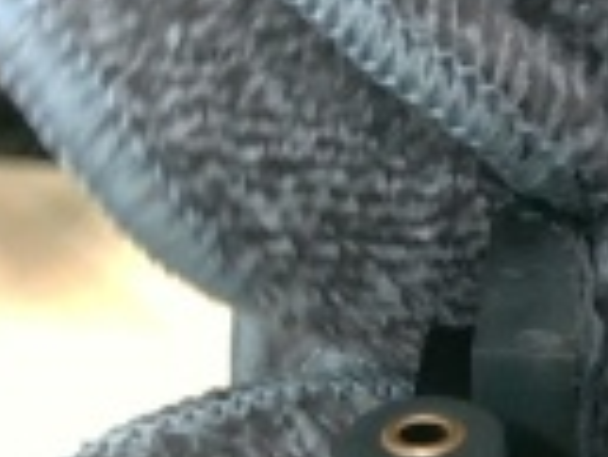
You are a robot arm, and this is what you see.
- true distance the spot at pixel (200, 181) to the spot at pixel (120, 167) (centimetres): 0.8
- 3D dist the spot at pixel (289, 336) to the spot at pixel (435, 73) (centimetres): 3.8
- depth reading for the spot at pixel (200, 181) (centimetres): 10.8
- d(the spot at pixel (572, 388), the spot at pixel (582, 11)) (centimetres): 3.6
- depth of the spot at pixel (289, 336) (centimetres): 11.7
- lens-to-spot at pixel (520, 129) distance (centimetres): 9.2
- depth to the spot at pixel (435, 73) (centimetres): 9.3
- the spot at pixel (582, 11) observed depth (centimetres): 9.0
